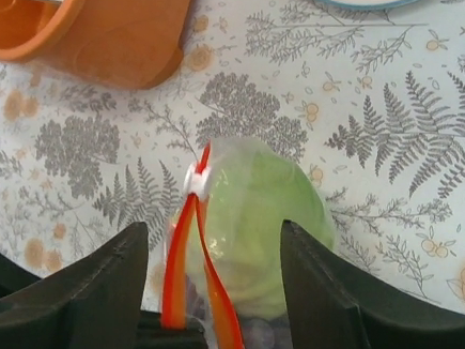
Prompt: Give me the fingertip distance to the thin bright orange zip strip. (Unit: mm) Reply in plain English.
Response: Distance from the fingertips to the thin bright orange zip strip: 73 mm.

